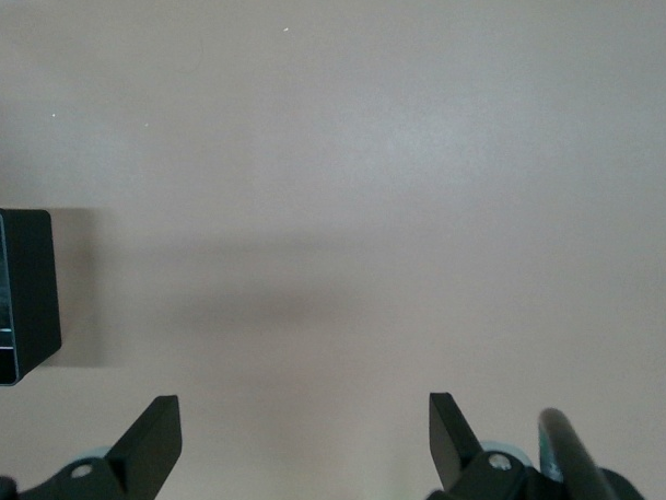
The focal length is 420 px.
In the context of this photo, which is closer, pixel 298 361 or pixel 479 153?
pixel 479 153

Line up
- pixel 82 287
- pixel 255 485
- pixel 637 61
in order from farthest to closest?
pixel 255 485 > pixel 82 287 > pixel 637 61

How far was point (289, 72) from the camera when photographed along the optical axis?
0.590 meters

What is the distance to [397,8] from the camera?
0.571m

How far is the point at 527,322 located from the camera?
24.91 inches

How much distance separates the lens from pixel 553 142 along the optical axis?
1.937 feet

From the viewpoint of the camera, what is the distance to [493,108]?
1.925ft

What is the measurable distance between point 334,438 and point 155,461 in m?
0.598

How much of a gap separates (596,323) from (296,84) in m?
0.562

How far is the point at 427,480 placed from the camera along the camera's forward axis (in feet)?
2.236

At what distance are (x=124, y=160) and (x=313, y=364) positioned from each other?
1.370ft

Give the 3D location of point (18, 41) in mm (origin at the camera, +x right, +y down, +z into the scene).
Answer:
(-451, -299, 598)

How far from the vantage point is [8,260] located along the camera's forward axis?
53.5 cm

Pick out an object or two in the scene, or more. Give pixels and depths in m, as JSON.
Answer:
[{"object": "box", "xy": [19, 300], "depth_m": 0.557}]

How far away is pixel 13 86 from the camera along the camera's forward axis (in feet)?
1.995

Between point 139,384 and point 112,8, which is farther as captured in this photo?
point 139,384

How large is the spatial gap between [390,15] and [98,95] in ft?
1.412

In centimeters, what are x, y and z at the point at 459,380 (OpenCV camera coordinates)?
(19.5, 20.0, 65.1)
